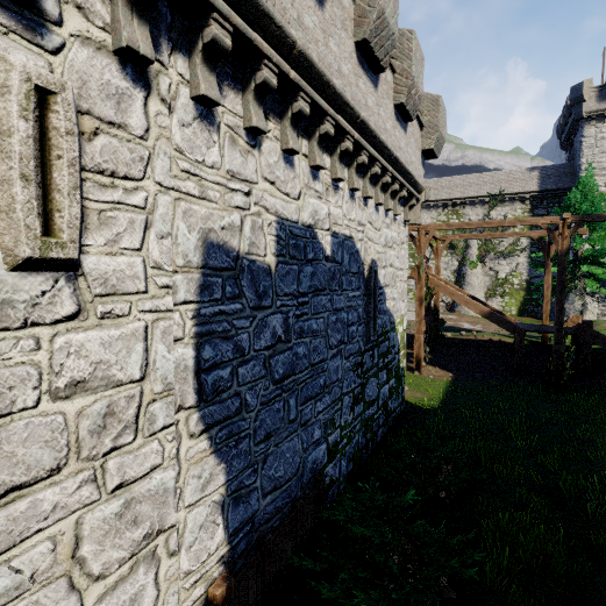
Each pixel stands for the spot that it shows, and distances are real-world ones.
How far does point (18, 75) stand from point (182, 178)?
173cm

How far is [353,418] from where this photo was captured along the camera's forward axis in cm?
953

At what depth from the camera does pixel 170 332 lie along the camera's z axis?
410 cm

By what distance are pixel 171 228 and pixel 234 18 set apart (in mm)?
2538

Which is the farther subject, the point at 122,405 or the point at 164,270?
the point at 164,270

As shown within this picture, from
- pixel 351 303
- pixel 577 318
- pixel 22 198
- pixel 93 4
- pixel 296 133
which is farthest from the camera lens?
pixel 577 318

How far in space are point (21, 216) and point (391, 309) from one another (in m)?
11.0

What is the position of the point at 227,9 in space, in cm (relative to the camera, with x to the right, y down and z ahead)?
(-85, -327, 413)

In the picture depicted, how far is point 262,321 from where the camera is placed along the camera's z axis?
18.8 ft

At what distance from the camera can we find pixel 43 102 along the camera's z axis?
9.31ft

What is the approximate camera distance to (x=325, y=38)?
6190 mm

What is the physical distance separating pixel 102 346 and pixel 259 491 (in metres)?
3.74

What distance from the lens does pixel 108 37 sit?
3.34m

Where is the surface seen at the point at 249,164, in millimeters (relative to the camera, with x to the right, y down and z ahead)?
(-771, -1977, 5307)

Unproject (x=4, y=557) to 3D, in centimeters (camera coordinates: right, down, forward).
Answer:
(-224, 191, 277)

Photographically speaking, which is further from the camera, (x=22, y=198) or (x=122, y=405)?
(x=122, y=405)

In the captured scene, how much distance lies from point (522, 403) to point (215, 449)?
13791 millimetres

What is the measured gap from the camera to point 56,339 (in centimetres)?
304

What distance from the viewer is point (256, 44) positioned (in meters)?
4.66

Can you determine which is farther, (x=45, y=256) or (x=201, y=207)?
(x=201, y=207)

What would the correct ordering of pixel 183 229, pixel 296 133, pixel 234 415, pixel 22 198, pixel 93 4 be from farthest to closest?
pixel 296 133 → pixel 234 415 → pixel 183 229 → pixel 93 4 → pixel 22 198

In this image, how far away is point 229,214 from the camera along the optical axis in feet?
16.3

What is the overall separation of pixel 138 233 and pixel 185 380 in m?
1.77
